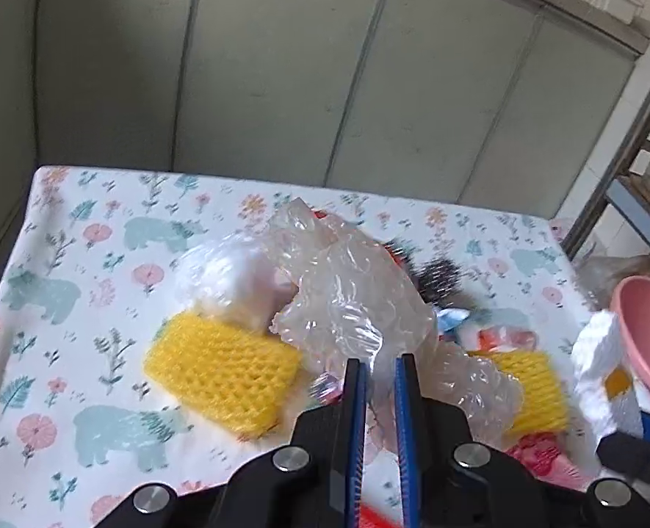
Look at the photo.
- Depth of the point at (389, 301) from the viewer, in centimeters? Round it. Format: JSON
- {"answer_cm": 13}
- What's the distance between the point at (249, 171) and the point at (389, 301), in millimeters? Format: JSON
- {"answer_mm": 1033}
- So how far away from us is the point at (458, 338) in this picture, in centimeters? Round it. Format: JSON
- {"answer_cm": 33}
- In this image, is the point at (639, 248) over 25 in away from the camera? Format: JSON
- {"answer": true}
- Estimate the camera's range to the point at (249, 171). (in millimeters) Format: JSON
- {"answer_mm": 1110}
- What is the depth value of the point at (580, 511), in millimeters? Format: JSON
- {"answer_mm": 63}
